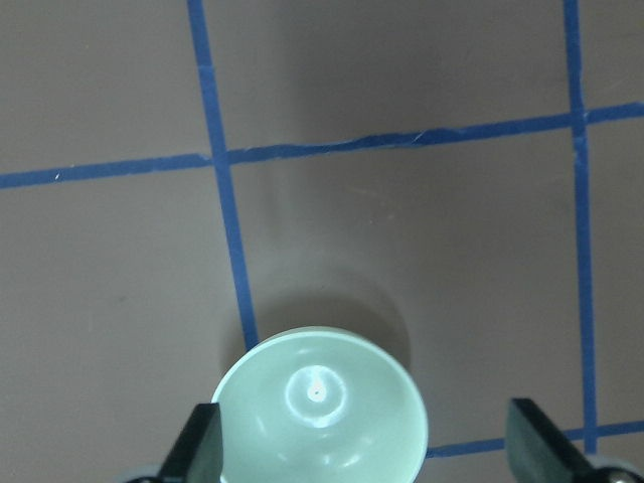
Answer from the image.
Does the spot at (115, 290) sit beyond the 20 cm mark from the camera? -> yes
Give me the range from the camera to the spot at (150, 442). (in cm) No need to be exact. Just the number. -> 33
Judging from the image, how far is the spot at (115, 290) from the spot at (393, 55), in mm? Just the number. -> 228
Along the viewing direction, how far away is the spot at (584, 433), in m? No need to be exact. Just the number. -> 0.34
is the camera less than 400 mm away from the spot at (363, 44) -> yes
